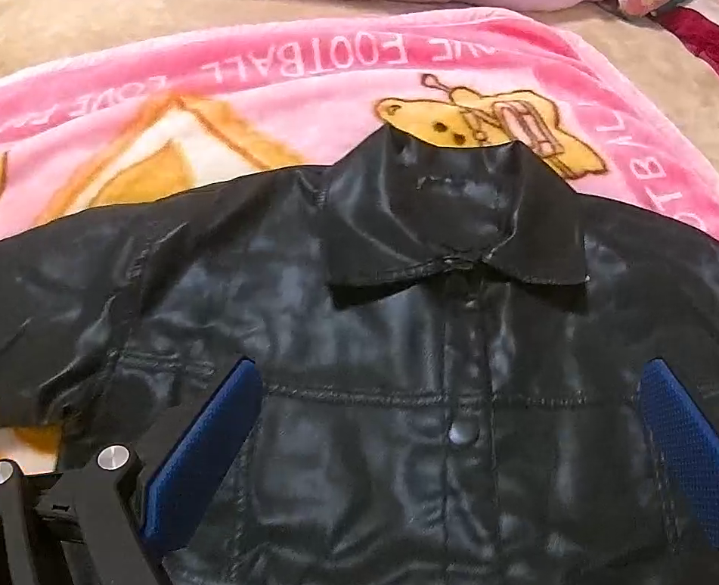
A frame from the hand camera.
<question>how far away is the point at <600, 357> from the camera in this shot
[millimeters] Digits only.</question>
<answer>279</answer>
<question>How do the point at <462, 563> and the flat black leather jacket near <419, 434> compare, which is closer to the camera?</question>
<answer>point at <462, 563></answer>
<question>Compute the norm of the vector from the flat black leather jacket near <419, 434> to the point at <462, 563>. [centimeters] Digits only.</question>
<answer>7.9</answer>
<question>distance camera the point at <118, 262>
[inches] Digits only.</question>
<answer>11.5</answer>
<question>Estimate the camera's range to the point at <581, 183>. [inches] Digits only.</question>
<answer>15.0</answer>
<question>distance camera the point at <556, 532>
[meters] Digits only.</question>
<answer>0.214</answer>
